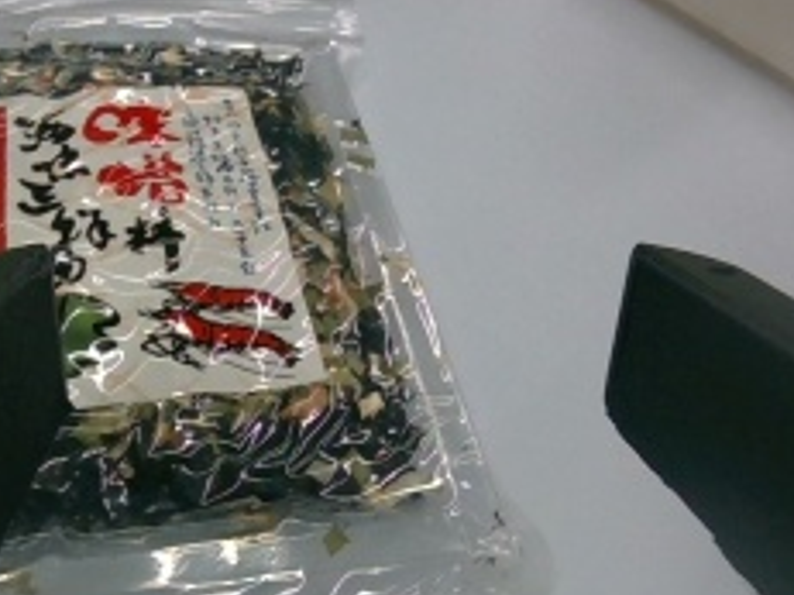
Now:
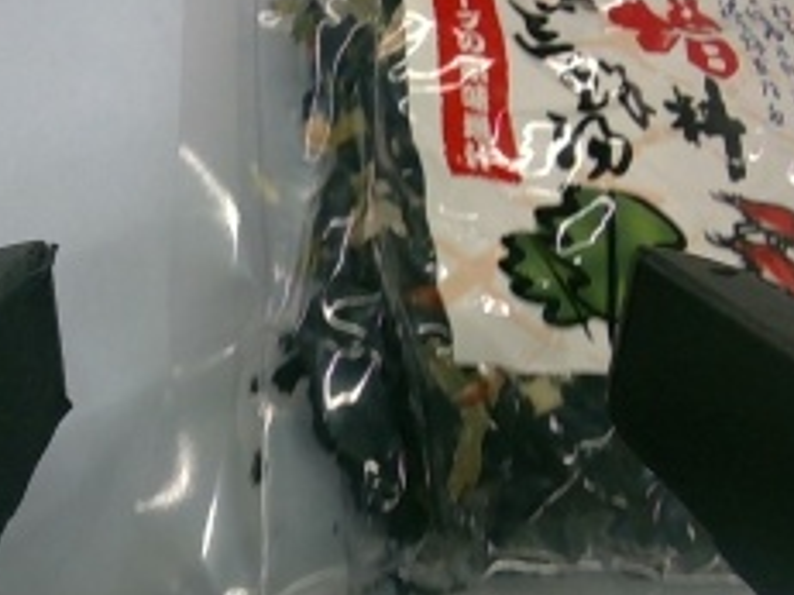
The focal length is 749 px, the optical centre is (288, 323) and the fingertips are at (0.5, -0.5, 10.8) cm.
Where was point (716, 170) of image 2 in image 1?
[156, 267]
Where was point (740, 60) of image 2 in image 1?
[191, 190]
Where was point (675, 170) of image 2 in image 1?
[121, 272]
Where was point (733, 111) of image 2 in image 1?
[178, 226]
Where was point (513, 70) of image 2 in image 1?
[11, 227]
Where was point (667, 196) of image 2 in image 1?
[110, 290]
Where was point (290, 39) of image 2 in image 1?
out of view
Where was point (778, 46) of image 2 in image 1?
[225, 175]
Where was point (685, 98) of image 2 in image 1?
[143, 222]
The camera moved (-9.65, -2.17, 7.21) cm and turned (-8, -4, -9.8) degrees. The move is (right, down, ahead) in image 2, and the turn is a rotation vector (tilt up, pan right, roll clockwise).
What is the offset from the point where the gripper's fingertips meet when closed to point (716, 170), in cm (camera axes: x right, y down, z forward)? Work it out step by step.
Same point in image 1: (156, 267)
Lens distortion: small
Corrected for the turn = (156, 267) rotated by (8, 4, 9.8) degrees = (227, 144)
Disparity in x = 227 − 716 = -489 px
Pixels from centre = 227 − 288 = -61 px
Depth = (focal length × move right − pixels from centre × move ahead) / disparity = (749 × (-9.65) − (-61) × 7.21) / (-489) = (-7227.85 − (-439.81)) / (-489) = -6788.04 / (-489) = 13.9 cm
Right of the camera = (x − centre x) × depth / focal length = (716 − 288) × 13.9 / 749 = 7.9 cm
Down from the camera = (y − centre y) × depth / focal length = (170 − 323) × 13.9 / 749 = -2.8 cm
From the fingertips = (right, down, depth) − fingertips = (7.9, -2.8, 13.9) − (0.5, -0.5, 10.8) = (7.4, -2.3, 3.1) cm
If I closed now, would that point be between the fingertips? no
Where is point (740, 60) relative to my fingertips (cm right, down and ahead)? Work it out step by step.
Same point in image 1: (191, 190)
Lens distortion: small
Corrected for the turn = (191, 190) rotated by (8, 4, 9.8) degrees = (275, 69)
Disparity in x = 275 − 740 = -465 px
Pixels from centre = 275 − 288 = -13 px
Depth = (focal length × move right − pixels from centre × move ahead) / disparity = (749 × (-9.65) − (-13) × 7.21) / (-465) = (-7227.85 − (-93.73)) / (-465) = -7134.12 / (-465) = 15.3 cm
Right of the camera = (x − centre x) × depth / focal length = (740 − 288) × 15.3 / 749 = 9.2 cm
Down from the camera = (y − centre y) × depth / focal length = (60 − 323) × 15.3 / 749 = -5.4 cm
From the fingertips = (right, down, depth) − fingertips = (9.2, -5.4, 15.3) − (0.5, -0.5, 10.8) = (8.7, -4.9, 4.5) cm
If I closed now, would that point be between the fingertips? no
